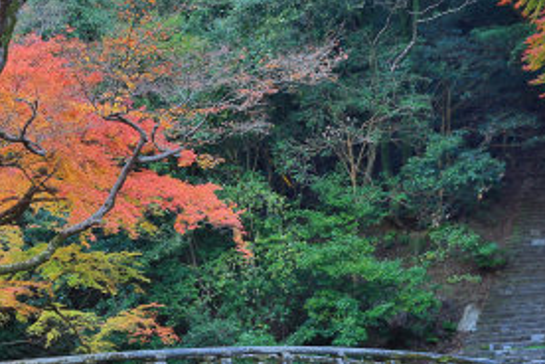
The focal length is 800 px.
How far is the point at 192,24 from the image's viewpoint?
79.0 ft

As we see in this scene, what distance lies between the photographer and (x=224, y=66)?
20.9 metres

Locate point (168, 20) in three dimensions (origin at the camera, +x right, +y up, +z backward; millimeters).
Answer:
(-2901, 4457, -22437)

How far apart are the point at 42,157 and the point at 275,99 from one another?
13414 millimetres

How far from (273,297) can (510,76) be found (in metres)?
11.3

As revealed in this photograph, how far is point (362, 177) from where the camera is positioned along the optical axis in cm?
2478

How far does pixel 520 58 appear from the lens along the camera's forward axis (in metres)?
25.9

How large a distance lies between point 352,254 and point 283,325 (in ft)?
8.79

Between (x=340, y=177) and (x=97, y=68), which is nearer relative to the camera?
(x=97, y=68)

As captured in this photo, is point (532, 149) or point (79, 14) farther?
point (532, 149)

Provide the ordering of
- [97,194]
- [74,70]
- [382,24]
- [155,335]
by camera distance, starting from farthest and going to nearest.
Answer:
[382,24] > [155,335] > [74,70] > [97,194]

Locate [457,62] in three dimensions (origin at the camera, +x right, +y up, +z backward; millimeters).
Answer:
(5570, 3620, -25974)

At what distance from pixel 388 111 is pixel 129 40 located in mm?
7624

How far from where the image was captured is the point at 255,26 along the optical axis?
76.6 feet

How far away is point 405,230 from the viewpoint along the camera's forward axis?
2520 cm

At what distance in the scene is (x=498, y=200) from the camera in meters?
27.0

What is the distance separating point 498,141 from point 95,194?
59.3 feet

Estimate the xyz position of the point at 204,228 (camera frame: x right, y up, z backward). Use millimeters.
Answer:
(-1919, -1302, -22432)

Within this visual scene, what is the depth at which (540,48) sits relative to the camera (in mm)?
18140

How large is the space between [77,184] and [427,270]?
45.9 feet

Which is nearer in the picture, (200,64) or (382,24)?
(200,64)

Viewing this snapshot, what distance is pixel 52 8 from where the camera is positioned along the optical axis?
2196cm

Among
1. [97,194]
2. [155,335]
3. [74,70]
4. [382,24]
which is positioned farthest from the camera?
[382,24]
